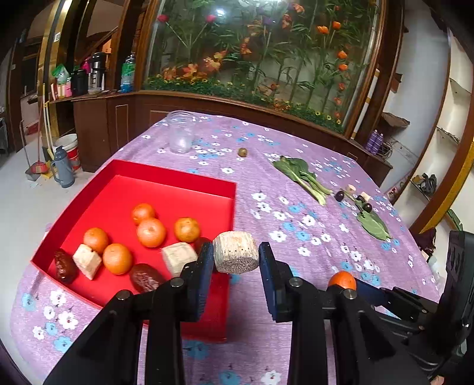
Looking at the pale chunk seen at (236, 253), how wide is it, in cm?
roughly 2.8 cm
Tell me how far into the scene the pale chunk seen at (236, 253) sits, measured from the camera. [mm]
roughly 107 mm
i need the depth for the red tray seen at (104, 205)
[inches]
roughly 9.2 in
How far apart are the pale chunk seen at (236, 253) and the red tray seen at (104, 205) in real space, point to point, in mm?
roughly 244 mm
